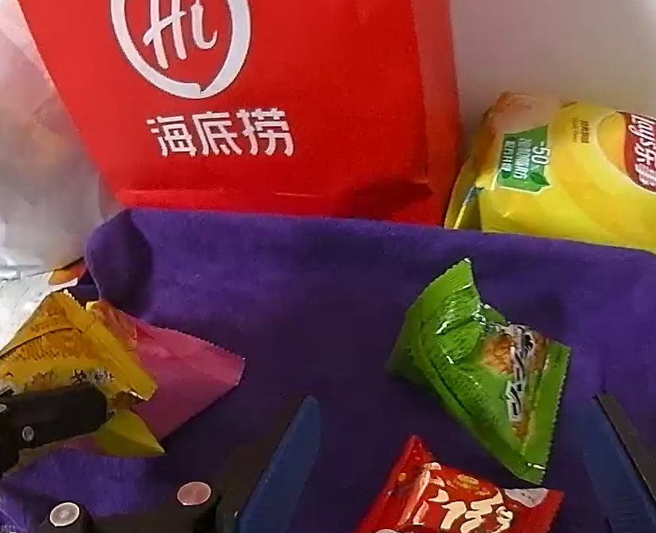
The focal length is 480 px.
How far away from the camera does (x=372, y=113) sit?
0.194 meters

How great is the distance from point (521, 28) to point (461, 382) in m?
0.221

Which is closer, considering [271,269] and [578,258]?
[578,258]

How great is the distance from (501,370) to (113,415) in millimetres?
159

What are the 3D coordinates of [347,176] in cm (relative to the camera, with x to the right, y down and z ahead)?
(0.9, -4.3, 22.6)

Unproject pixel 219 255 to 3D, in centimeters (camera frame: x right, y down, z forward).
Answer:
(-6.7, -0.7, 28.6)

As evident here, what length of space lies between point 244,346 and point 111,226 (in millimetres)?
132

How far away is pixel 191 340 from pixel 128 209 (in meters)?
0.118

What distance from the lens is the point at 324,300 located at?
25.5 centimetres

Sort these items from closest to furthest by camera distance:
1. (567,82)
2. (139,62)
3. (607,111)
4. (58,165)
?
(139,62), (607,111), (567,82), (58,165)

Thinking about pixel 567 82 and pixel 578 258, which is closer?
pixel 578 258

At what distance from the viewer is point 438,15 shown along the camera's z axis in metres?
0.197

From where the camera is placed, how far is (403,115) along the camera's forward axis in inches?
7.50

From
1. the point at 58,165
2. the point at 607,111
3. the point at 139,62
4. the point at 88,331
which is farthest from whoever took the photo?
the point at 58,165

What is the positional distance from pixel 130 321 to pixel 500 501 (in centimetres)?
19.4

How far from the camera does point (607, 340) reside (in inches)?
7.20

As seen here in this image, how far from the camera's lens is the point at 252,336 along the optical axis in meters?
0.253

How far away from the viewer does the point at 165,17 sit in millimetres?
190

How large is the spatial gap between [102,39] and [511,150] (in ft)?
0.749

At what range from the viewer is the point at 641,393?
0.504 ft

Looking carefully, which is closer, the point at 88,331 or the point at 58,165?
the point at 88,331

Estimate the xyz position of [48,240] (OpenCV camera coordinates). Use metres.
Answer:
(-0.222, -0.020, 0.324)

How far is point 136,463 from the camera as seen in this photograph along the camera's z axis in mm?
219
